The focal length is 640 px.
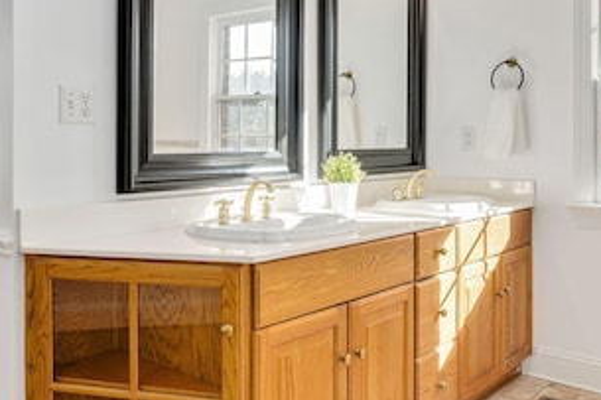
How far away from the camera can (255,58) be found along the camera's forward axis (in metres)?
2.42

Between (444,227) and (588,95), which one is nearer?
(444,227)

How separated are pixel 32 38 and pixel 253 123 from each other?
34.8 inches

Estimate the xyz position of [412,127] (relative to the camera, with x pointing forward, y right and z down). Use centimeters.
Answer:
(326, 58, -38)

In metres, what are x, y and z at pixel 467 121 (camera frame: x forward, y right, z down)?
(3.23, 0.86, -0.41)

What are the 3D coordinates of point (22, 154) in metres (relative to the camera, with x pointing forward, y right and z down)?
(1.81, -0.78, -0.13)

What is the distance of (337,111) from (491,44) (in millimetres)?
921

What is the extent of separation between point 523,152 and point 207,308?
76.1 inches

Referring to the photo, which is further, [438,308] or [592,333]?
[592,333]

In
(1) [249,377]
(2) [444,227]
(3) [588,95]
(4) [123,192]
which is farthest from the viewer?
(3) [588,95]

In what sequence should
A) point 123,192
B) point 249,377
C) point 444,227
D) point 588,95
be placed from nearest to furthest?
point 249,377, point 123,192, point 444,227, point 588,95

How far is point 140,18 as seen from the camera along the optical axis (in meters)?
2.01

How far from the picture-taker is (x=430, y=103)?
3.34m

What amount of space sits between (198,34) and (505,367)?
6.45ft

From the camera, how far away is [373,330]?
2.13 m

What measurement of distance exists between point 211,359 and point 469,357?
1.28 meters

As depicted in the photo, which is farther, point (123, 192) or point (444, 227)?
point (444, 227)

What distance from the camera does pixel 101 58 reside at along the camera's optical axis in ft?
6.46

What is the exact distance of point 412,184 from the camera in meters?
3.01

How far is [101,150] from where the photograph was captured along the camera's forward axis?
1989 millimetres

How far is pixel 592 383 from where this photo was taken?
116 inches

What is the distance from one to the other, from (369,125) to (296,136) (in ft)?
1.76

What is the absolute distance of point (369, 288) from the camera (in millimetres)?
2105
